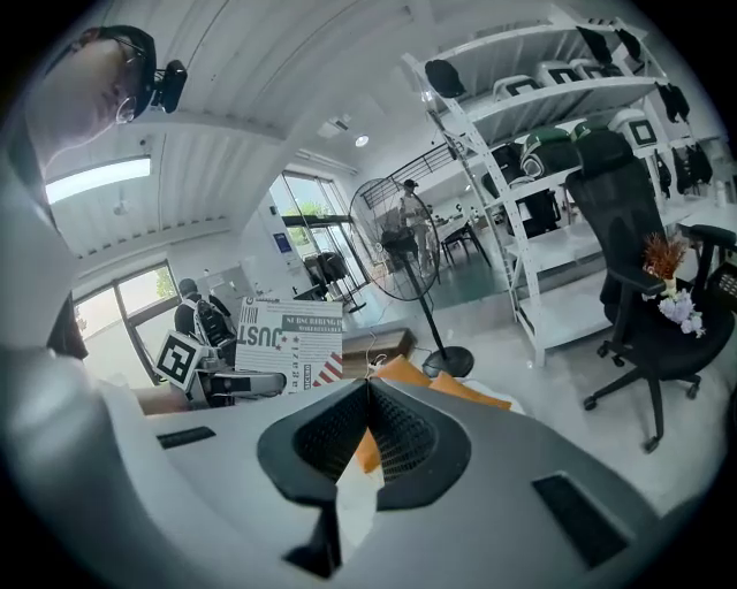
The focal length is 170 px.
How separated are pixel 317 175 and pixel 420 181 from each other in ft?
12.518

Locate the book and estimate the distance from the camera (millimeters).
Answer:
[288, 339], 254 millimeters

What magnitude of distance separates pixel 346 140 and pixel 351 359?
7.112m

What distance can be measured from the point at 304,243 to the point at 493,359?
4.421 m

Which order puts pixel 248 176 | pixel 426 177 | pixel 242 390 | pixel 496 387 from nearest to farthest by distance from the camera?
1. pixel 242 390
2. pixel 496 387
3. pixel 248 176
4. pixel 426 177

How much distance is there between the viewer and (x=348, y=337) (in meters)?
2.316

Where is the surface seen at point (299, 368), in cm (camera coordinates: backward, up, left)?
(-24.8, -12.0, 10.4)

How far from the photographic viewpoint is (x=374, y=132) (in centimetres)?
520.3

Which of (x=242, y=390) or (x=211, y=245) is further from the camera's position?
(x=211, y=245)

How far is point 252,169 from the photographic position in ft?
5.767

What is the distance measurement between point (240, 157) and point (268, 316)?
8.205 ft

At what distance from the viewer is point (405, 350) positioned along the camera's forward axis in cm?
166.4

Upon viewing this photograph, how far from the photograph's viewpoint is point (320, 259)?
372.4 centimetres

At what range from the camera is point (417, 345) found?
1767 mm

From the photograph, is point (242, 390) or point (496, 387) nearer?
point (242, 390)

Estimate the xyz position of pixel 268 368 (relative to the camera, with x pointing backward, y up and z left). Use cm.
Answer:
(-23.6, -11.9, 15.1)

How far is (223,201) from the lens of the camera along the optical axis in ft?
6.739

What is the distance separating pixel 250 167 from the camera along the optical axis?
1.725 metres
